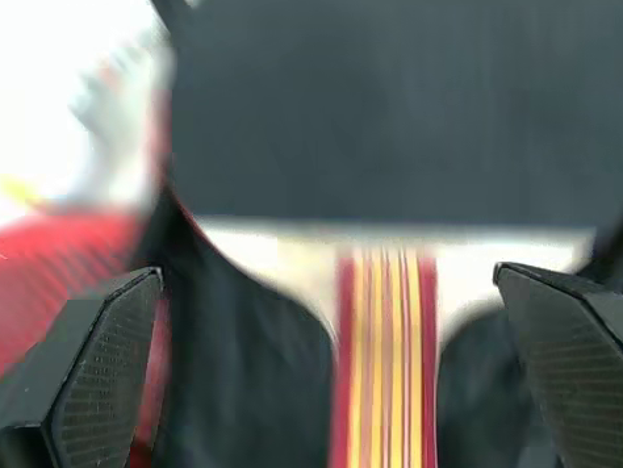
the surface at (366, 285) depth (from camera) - 16.2 centimetres
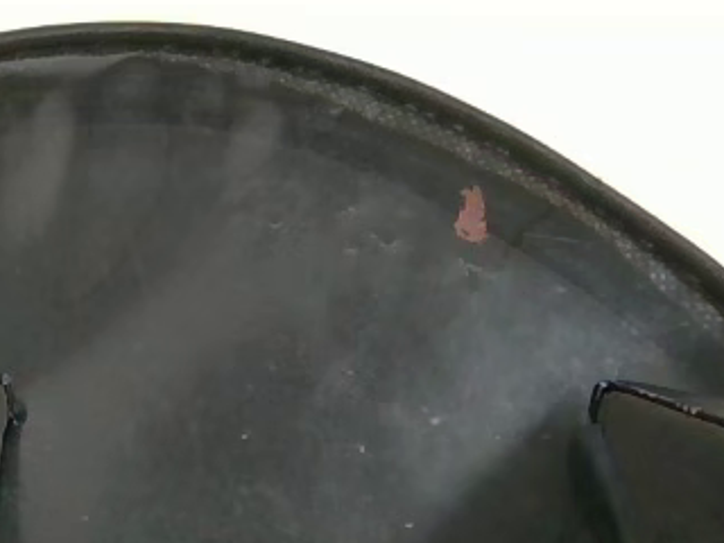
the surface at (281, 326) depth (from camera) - 11.3 centimetres
